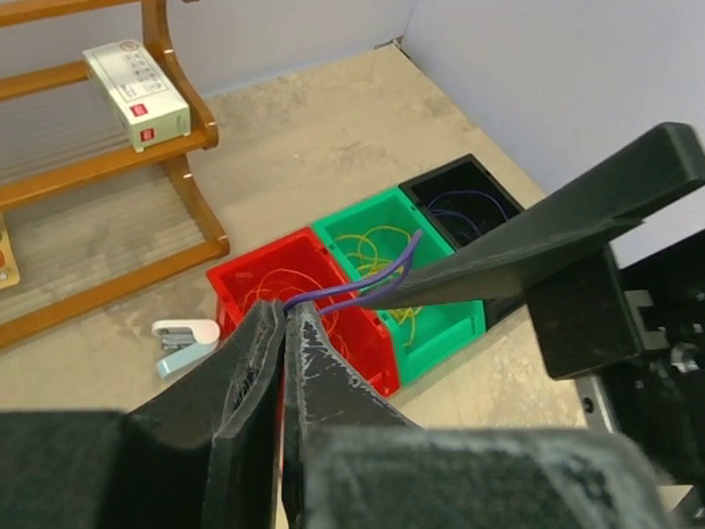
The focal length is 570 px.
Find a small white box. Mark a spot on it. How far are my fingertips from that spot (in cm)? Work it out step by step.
Where the fingertips would meet: pixel (286, 312), depth ≈ 14.8 cm
Small white box: pixel (153, 110), depth ≈ 49.3 cm
Forward = object depth − fingertip depth = 49.3 − 14.8 = 34.5 cm
Right of the fingertips ≈ -13.4 cm
Down from the fingertips ≈ -11.5 cm
Total distance = √(forward² + right² + down²) = √(34.5² + (-13.4)² + (-11.5)²) = 38.8 cm
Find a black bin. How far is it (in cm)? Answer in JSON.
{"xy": [458, 196], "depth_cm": 69.7}
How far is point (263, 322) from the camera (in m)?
0.121
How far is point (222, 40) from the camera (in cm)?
73.9
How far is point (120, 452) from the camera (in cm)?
3.3
